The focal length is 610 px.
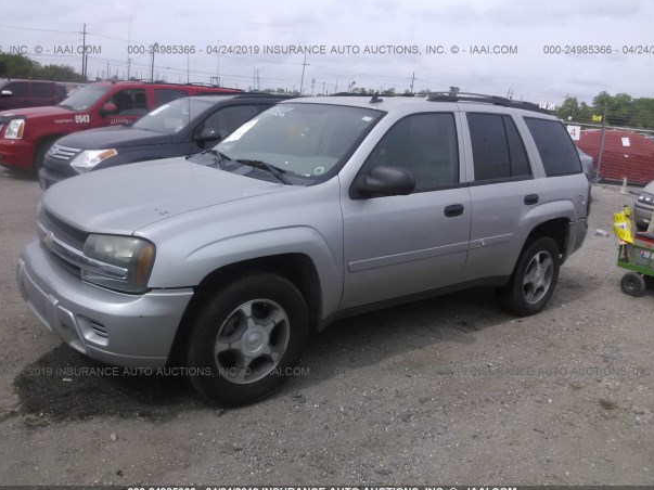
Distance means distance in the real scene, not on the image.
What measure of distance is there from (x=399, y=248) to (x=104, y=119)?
7.98m

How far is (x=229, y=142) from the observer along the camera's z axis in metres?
4.60

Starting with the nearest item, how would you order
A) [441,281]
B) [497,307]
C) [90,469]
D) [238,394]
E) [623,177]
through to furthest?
1. [90,469]
2. [238,394]
3. [441,281]
4. [497,307]
5. [623,177]

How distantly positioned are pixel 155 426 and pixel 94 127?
8.19m

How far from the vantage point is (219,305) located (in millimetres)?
3201

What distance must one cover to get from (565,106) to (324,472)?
31.9 meters

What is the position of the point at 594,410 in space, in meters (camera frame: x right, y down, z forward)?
(1.67, 1.03, 3.78)

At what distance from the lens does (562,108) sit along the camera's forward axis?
2988 centimetres

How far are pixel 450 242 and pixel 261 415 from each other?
1.82 m

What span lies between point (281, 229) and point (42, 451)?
1.62m

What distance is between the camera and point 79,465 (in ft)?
9.38

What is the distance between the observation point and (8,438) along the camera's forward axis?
3.03 metres

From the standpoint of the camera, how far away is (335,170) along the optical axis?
12.4 ft

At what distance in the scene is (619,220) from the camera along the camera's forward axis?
632 cm

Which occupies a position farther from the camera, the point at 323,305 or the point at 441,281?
the point at 441,281

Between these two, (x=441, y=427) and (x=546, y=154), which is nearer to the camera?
(x=441, y=427)

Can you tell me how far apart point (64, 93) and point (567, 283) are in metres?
17.4

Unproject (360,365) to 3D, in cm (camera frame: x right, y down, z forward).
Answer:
(23, 82, 411)

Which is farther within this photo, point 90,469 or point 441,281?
point 441,281

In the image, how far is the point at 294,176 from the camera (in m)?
3.82

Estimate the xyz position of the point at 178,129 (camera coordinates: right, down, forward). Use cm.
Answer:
(-183, -142, 747)

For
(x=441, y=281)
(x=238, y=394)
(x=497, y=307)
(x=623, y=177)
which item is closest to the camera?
(x=238, y=394)

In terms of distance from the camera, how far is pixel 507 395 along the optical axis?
3871 millimetres
